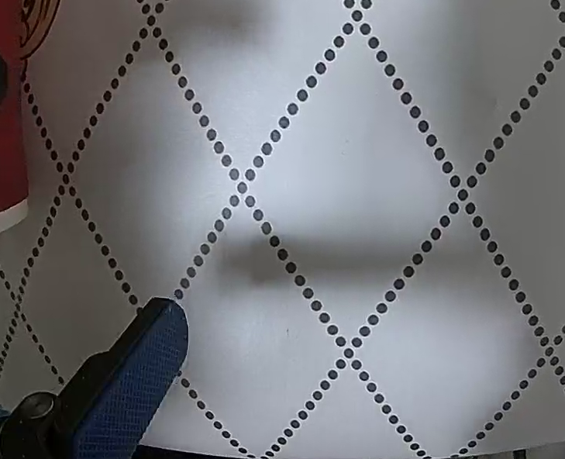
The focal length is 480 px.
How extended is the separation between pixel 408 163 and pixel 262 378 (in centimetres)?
10.8

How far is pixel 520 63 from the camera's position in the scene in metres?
0.153

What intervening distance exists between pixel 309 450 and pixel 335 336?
6.1 cm

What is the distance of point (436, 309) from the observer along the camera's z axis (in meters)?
0.177

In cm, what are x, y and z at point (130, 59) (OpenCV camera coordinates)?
(-6.6, -6.7, 18.3)

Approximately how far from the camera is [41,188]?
0.664ft

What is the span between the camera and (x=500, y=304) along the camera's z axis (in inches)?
6.79

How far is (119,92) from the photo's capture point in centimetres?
18.6

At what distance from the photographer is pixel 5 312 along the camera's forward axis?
0.222 m

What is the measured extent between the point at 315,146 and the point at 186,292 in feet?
0.264

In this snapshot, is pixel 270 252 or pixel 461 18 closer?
pixel 461 18

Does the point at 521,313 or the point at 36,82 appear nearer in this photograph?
the point at 521,313

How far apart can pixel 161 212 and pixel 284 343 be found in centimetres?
7.2

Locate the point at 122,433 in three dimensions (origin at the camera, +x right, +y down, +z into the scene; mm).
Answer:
(-33, 40, 85)

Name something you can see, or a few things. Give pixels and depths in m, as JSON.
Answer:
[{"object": "counter", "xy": [389, 74], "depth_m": 0.164}]

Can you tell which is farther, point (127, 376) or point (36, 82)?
point (36, 82)

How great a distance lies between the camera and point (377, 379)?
188 millimetres

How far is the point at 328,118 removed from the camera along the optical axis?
17.1 cm
